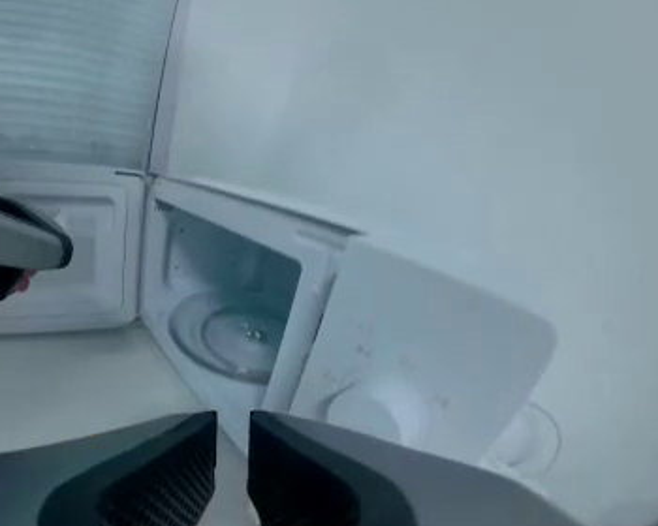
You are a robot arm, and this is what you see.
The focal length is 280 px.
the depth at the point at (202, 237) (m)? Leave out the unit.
0.470

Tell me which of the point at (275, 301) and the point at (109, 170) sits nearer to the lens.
point at (109, 170)

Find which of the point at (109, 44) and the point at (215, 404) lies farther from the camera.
point at (109, 44)

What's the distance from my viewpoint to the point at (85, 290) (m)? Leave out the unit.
0.346

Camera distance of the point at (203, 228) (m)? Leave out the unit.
0.466

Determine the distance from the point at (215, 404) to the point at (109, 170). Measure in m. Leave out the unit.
0.368

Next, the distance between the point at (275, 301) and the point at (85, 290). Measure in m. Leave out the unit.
0.360

